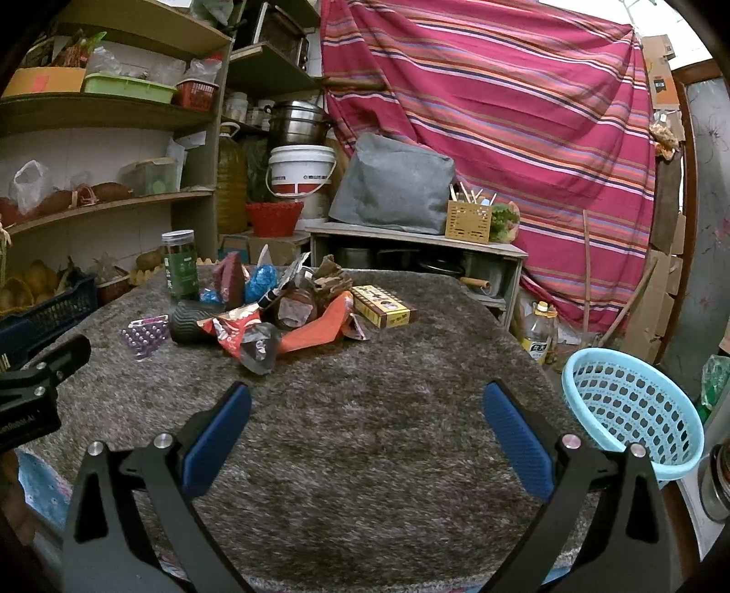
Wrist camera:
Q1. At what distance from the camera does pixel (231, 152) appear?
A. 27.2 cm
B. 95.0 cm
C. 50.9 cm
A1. B.

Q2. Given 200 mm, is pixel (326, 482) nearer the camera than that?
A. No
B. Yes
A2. B.

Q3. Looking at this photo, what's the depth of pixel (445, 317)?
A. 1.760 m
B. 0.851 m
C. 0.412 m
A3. C.

